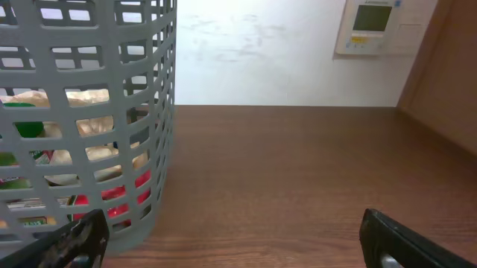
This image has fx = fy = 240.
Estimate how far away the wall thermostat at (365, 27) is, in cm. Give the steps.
Real span: about 12.9 cm
Edges: (340, 27), (395, 27)
Apparent span = 395 - 340 = 55 px
Distance = focal length * real span / apparent span = 240 * 12.9 / 55 = 56.3 cm
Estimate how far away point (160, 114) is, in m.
0.232
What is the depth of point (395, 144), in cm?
49.9
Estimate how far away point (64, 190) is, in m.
0.185
